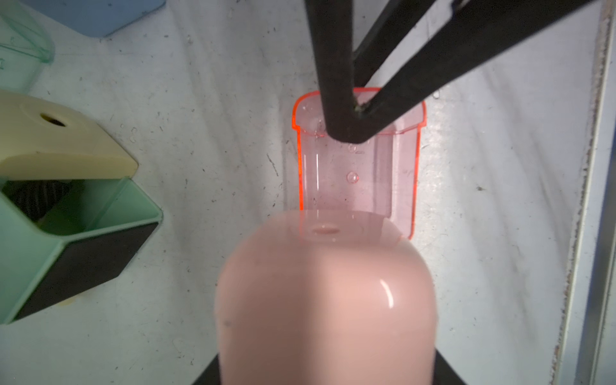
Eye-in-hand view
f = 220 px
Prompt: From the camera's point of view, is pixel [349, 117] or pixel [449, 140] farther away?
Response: Pixel [449, 140]

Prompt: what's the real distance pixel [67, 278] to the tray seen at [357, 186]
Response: 14.0 cm

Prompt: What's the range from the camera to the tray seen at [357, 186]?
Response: 11.9 cm

